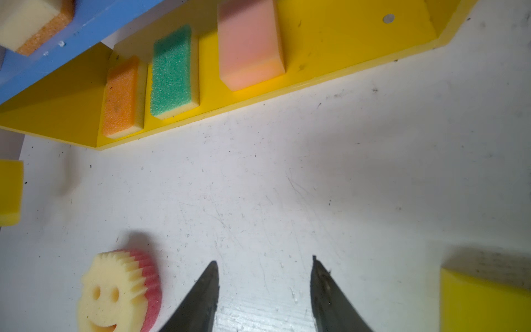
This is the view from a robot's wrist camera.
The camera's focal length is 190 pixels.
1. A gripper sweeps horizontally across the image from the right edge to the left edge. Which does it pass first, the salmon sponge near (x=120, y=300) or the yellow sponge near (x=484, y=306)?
the yellow sponge
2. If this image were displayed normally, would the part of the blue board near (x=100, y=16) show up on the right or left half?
left
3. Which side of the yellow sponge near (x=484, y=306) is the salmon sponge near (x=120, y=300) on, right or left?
left
